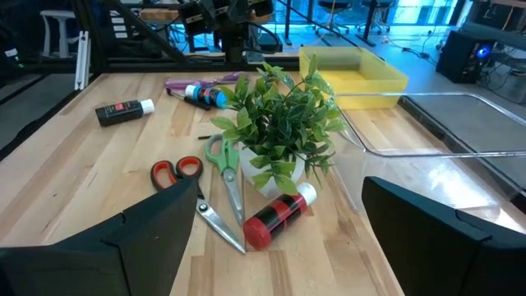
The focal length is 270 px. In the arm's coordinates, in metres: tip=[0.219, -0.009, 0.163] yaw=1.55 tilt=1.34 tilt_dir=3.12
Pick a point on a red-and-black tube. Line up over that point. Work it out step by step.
Red-and-black tube: pixel (278, 217)
Going straight down, the gripper lands: below the picture
Offset right in the picture ≈ 0.005 m
Offset up in the picture ≈ 0.119 m
Picture right, in the arm's axes = (cos(yaw), sin(yaw)) = (cos(1.55), sin(1.55)) = (0.021, 1.000)
Picture up, in the arm's axes = (-sin(yaw), cos(yaw)) = (-1.000, 0.021)
Move = offset right × picture right + offset up × picture up = 0.005 × (0.021, 1.000) + 0.119 × (-1.000, 0.021) = (-0.119, 0.007) m
New position = tip + move = (0.219, -0.009) + (-0.119, 0.007) = (0.100, -0.002) m
Distance to move = √((-0.119)² + 0.007²) = 0.119 m
Lined up before moving (within 0.02 m)? 0.119 ≥ 0.02, so no
